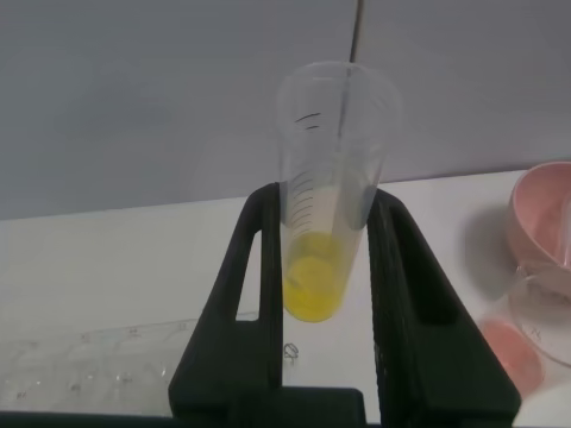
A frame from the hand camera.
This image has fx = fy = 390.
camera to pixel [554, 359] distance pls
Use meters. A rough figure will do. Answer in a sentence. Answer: The range from the camera to pixel [554, 359] is 0.34 m.
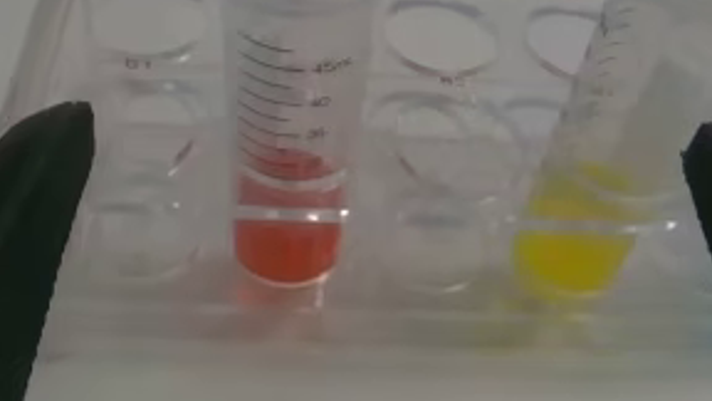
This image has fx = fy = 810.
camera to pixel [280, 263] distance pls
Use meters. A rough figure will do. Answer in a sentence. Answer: The range from the camera to pixel [280, 263] is 0.20 m.
